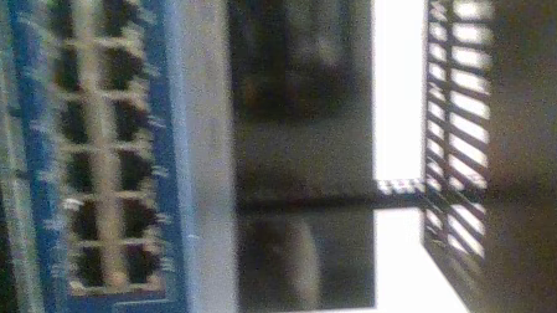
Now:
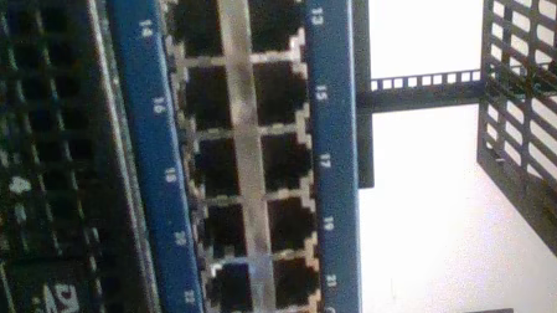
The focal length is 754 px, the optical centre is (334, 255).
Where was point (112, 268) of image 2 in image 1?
out of view
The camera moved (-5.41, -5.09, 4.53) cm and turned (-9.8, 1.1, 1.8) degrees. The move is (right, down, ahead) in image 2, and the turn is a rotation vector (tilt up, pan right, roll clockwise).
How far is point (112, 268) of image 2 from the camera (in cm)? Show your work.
Same point in image 1: out of view, so can't triangulate
Depth by eye ≈ 14.6 cm
